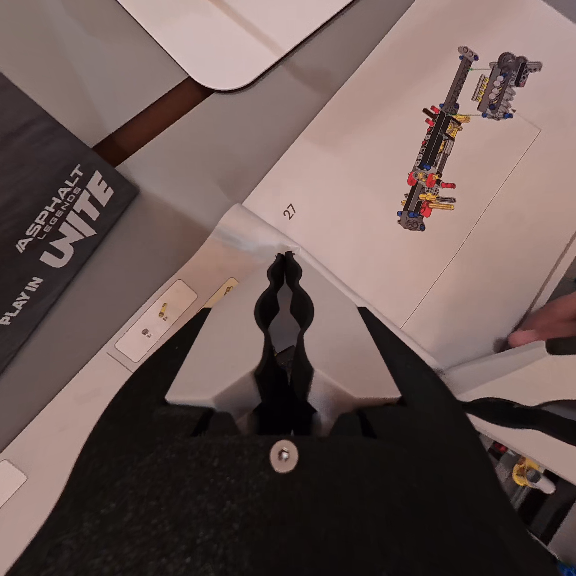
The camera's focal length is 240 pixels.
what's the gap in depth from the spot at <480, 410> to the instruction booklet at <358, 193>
Looks like 36 millimetres.
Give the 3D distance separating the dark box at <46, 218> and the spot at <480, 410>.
It's about 234 millimetres.
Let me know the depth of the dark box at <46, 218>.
116 millimetres from the camera.
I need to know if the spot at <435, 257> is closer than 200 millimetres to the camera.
yes
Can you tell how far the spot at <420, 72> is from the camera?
170 millimetres.
